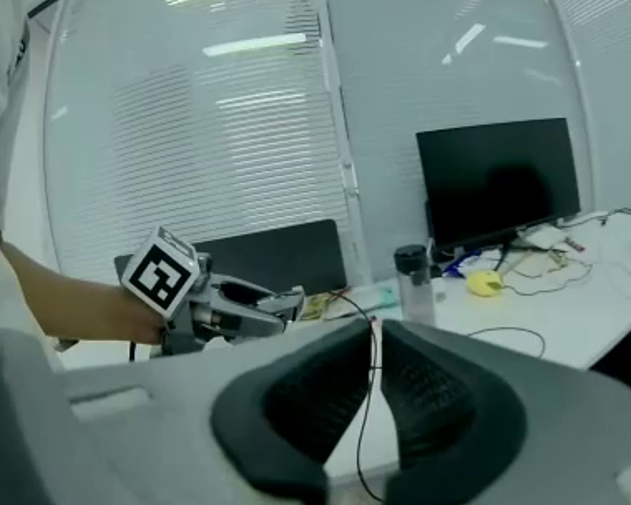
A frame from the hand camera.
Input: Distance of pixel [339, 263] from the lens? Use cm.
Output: 82.6 cm.
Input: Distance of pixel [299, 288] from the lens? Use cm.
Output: 84.6 cm.
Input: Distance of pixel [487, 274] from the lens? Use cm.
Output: 55.4 cm.
